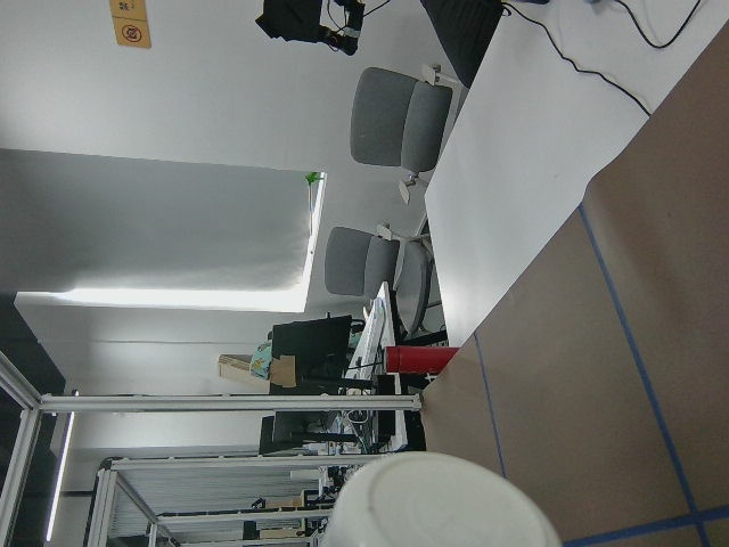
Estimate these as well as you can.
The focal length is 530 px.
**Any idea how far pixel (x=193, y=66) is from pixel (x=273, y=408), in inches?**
Around 81.1 inches.

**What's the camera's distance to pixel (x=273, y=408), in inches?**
Approximately 50.5 inches.

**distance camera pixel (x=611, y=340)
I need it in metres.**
Pixel (x=611, y=340) sits about 0.653 metres away.

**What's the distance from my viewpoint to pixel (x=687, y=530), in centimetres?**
The depth is 52.7 centimetres.

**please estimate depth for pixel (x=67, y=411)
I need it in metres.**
It's roughly 1.219 metres from the lens.

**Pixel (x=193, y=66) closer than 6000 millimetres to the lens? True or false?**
True

